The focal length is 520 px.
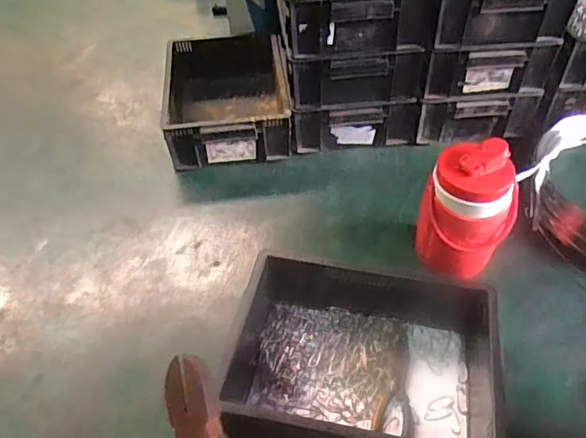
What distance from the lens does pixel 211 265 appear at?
902 mm

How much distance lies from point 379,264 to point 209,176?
0.412 metres

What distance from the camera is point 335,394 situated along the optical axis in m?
0.728

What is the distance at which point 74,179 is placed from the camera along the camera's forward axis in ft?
3.866

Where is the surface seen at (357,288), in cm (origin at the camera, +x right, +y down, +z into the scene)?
(10.1, 10.9, 81.9)

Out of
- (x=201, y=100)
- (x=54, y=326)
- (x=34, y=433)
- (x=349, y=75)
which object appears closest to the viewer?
(x=34, y=433)

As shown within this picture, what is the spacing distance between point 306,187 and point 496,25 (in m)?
0.451

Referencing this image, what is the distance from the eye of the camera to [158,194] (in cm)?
103.3

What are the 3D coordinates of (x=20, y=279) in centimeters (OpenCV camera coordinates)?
(-46.2, 10.3, 89.2)

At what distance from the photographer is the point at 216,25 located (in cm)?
163.2

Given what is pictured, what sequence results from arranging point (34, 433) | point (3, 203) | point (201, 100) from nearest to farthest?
point (34, 433), point (3, 203), point (201, 100)

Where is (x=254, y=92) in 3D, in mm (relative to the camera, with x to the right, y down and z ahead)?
(-95, -309, 1283)

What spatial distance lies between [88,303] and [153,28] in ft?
3.285

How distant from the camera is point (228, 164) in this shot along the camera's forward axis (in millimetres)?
1087

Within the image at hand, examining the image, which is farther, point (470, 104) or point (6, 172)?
point (6, 172)

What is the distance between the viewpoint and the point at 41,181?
1.160m

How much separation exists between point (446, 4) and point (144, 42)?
36.34 inches

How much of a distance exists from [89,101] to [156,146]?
0.912ft

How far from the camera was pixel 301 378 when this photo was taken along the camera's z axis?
74.2cm

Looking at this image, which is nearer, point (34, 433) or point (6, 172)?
point (34, 433)

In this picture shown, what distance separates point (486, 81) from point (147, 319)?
0.761 meters

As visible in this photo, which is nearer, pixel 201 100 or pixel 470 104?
pixel 470 104

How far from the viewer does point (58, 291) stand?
87.2 cm
